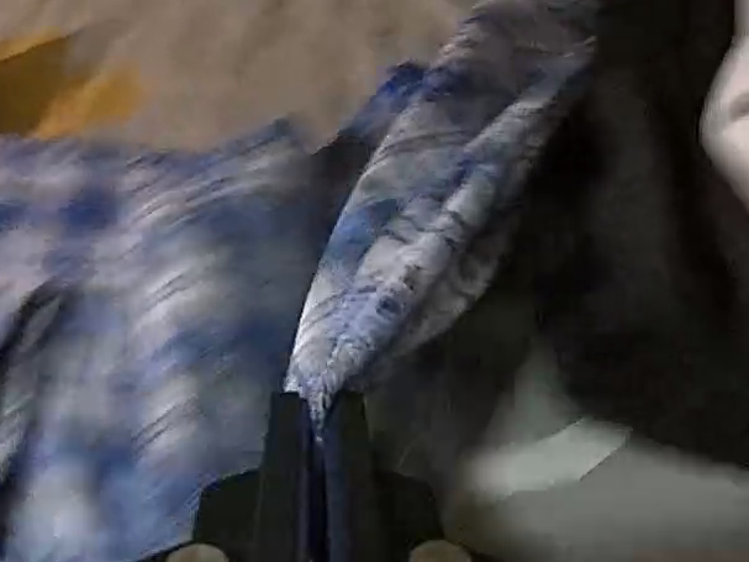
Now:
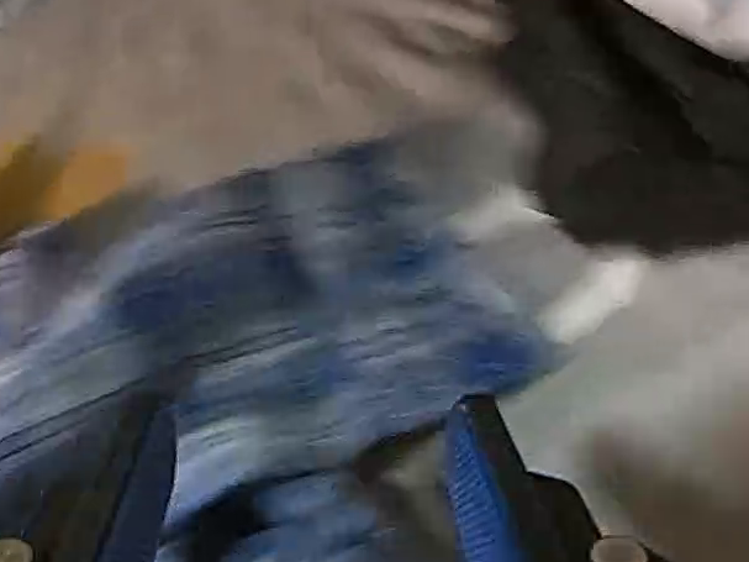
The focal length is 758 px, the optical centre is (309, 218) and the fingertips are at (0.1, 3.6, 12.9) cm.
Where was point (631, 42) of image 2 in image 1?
[709, 202]
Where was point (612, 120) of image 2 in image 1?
[660, 281]
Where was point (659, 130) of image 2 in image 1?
[704, 314]
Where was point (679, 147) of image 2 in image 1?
[716, 342]
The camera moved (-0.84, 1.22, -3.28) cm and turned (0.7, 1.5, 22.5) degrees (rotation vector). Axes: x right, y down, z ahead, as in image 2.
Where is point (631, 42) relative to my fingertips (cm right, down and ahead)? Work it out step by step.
Same point in image 1: (709, 202)
Lens distortion: too large to triangulate
Depth: about 18.0 cm
Right of the camera: about 8.3 cm
Down from the camera: about -4.5 cm
From the fingertips = (right, down, depth) - fingertips = (8.3, -4.5, 18.0) - (0.1, 3.6, 12.9) = (8.2, -8.1, 5.1) cm
Would the fingertips close on that exact spot? no
